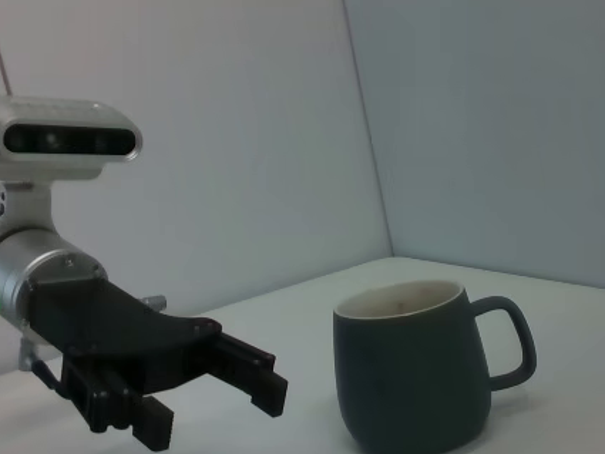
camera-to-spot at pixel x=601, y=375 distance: 0.581 m
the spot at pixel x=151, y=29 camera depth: 0.959 m
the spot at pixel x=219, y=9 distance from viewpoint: 0.991 m
